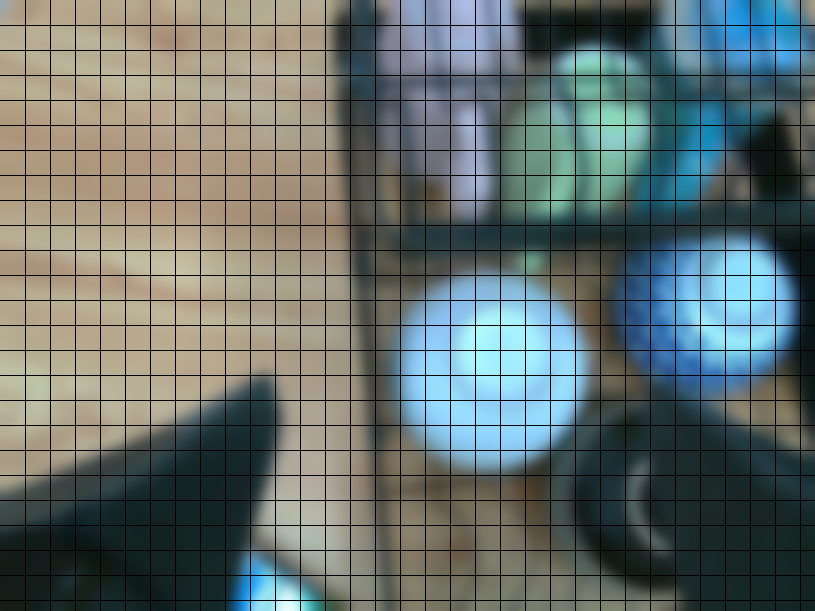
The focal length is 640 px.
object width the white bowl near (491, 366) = 10.7 centimetres
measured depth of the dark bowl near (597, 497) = 33.3 centimetres
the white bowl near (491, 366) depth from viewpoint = 31.8 centimetres
